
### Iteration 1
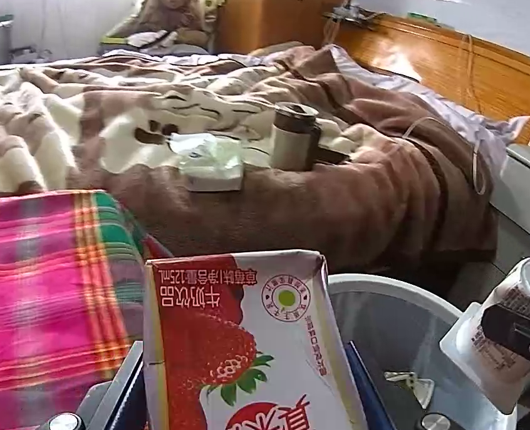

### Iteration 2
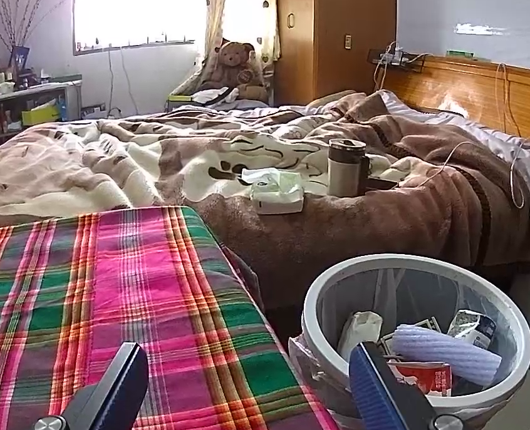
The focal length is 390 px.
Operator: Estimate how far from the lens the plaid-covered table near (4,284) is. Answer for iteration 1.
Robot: ~11.3 inches
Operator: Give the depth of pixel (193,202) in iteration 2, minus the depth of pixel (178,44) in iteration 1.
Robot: -57.5 inches
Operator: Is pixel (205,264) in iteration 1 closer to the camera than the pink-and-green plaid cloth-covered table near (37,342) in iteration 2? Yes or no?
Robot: yes
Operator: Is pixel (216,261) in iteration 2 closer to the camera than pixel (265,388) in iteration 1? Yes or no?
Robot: no
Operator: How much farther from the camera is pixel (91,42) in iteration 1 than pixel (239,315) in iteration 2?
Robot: 73.4 inches
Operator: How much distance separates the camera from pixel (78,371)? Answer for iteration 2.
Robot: ~10.5 inches
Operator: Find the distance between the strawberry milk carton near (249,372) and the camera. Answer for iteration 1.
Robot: ~3.4 inches
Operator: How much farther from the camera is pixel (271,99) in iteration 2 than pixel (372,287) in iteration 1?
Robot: 92.9 inches
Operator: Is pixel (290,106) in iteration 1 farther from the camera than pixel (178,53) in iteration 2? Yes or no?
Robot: no
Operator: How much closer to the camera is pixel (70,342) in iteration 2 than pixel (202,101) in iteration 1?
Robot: 21.6 inches
